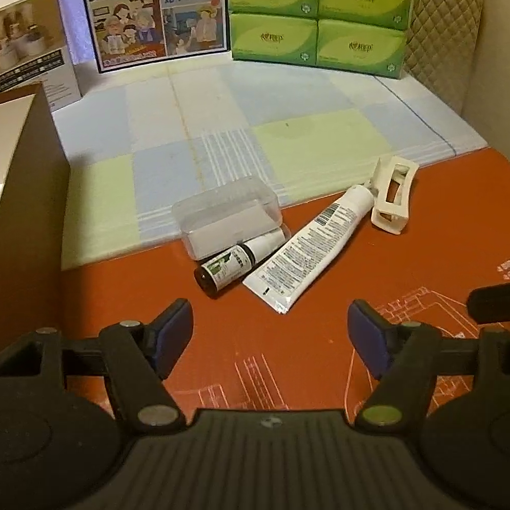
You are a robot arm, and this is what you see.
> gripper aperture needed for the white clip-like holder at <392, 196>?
I'd put it at 3.8 centimetres.
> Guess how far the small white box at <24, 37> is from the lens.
About 38.7 centimetres.
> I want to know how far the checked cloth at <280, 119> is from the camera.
46.8 centimetres from the camera.
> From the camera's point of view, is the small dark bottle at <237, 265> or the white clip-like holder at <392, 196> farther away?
I'd go with the white clip-like holder.
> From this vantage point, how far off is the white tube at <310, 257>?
It's about 32.0 centimetres away.
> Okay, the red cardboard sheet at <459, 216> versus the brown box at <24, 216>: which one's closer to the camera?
The brown box is closer to the camera.
